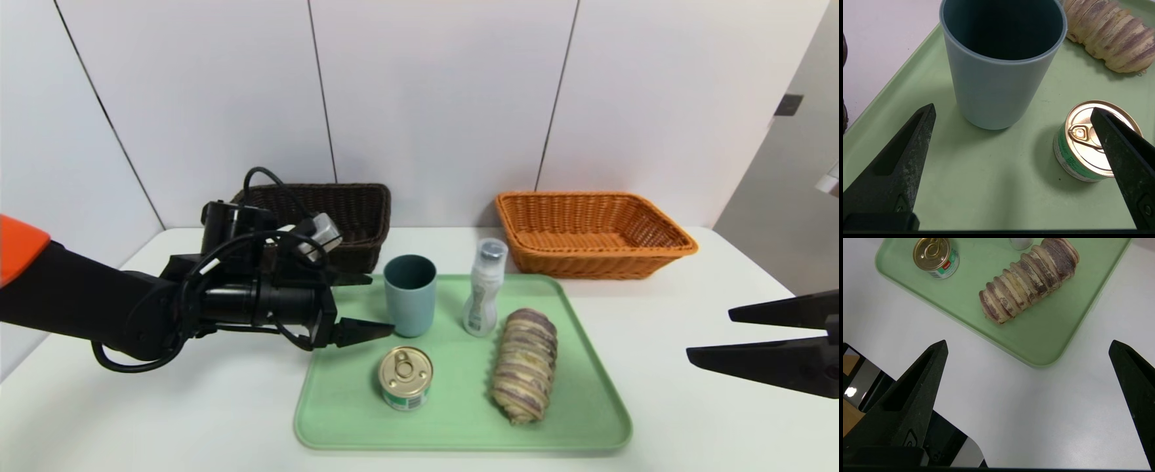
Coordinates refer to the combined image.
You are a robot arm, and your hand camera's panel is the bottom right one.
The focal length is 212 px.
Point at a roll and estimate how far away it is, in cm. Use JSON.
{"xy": [1027, 276], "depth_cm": 28.2}
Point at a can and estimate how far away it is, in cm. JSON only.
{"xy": [934, 255], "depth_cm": 32.8}
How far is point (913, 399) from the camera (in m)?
0.079
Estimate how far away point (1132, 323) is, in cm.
28.9
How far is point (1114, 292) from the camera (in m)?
0.299
